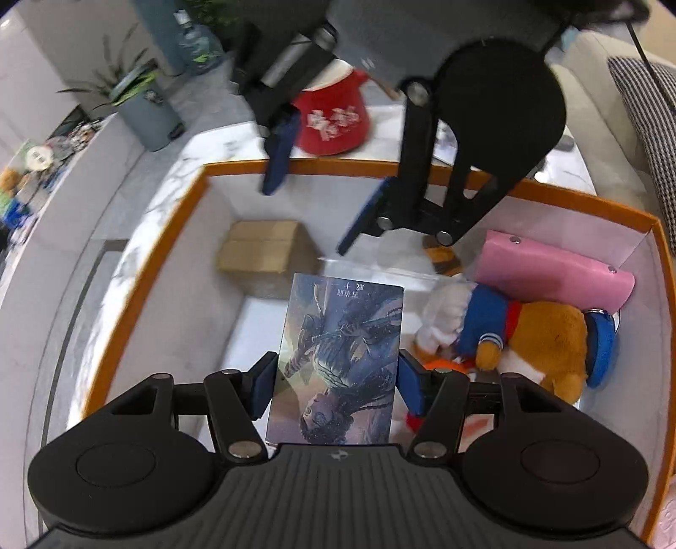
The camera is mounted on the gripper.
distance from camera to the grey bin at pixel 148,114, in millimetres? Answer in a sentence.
Relative to the camera, the grey bin at pixel 148,114 sits at a depth of 1141 mm.
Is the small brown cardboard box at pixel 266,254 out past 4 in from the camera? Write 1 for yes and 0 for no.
1
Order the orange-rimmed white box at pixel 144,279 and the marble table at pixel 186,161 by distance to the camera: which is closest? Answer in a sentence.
The orange-rimmed white box at pixel 144,279 and the marble table at pixel 186,161 differ in depth, and the closer of them is the orange-rimmed white box.
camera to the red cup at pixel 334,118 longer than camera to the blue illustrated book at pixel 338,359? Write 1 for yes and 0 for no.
1
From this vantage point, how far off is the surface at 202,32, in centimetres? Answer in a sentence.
The camera sees the surface at 202,32 at a depth of 153.7 cm.
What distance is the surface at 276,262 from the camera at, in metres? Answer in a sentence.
The surface at 276,262 appears at a camera distance of 0.229 m.
